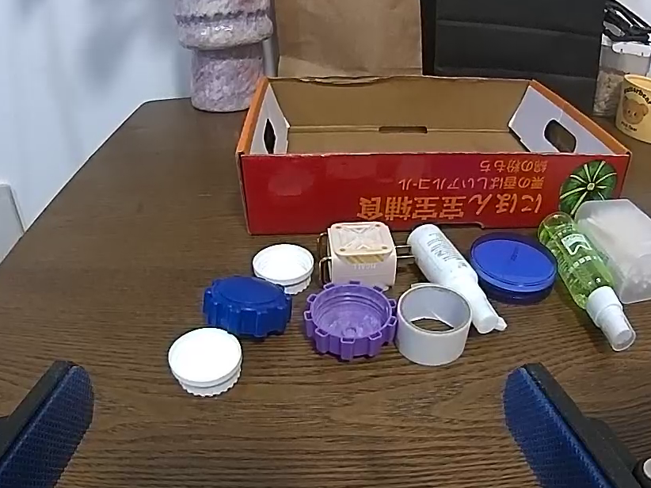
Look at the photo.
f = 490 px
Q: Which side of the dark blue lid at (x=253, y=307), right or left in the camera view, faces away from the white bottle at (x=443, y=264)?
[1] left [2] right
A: 1
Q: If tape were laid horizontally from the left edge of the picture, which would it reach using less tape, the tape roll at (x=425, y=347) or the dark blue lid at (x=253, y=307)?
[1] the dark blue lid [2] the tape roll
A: 1
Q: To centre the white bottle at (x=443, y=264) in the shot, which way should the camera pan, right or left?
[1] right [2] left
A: 1
